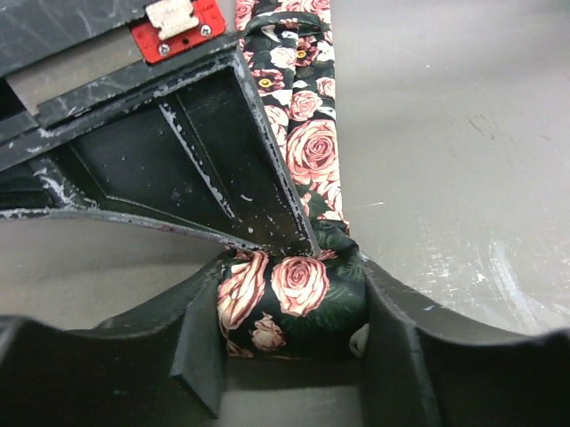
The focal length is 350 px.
spatial distance the surface at x=109, y=216 to the surface at x=231, y=371 - 0.073 meters
farther of the surface at x=201, y=257 and the surface at x=200, y=304 - the surface at x=201, y=257
closest to lens, the surface at x=389, y=382 or the surface at x=231, y=371 - the surface at x=389, y=382
measured depth of the surface at x=276, y=181 - 0.119 meters
